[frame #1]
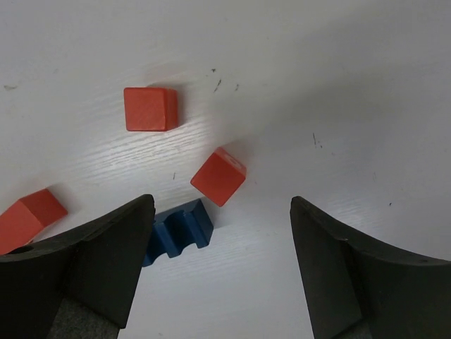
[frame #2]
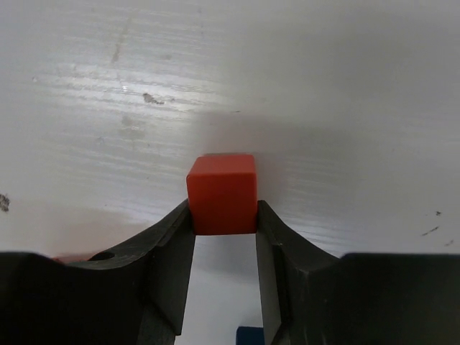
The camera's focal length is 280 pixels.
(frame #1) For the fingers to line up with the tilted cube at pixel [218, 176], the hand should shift 4 mm left.
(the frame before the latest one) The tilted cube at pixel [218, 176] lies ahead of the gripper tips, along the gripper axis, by 40 mm.
